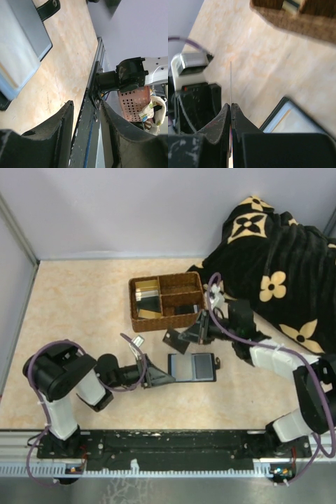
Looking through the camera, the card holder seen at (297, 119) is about 9.5 inches away.
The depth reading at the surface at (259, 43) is 13.5 inches.
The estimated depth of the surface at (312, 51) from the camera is 10.2 inches.
